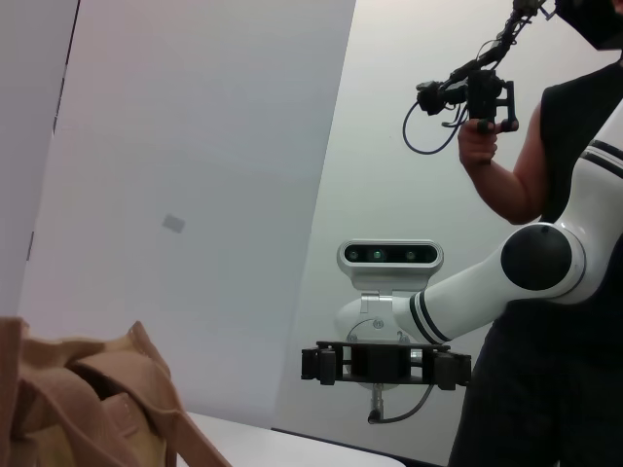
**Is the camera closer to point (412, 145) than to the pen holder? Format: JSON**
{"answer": null}

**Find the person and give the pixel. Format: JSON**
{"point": [556, 147]}

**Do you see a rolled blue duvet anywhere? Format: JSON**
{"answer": false}

